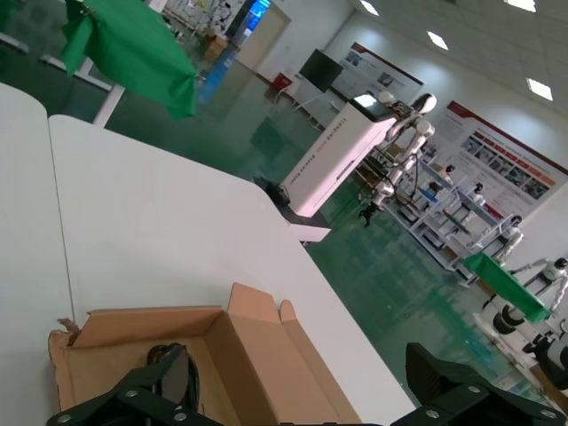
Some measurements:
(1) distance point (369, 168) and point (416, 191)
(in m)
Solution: 0.817 meters.
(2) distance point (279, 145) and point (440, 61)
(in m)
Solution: 3.257 meters.
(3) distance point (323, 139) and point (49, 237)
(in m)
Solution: 1.861 meters.
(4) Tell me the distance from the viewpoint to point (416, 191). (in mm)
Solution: 5132 millimeters.
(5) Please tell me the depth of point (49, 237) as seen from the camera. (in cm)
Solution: 43.8 centimeters.
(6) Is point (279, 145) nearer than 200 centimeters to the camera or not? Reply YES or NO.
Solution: NO.
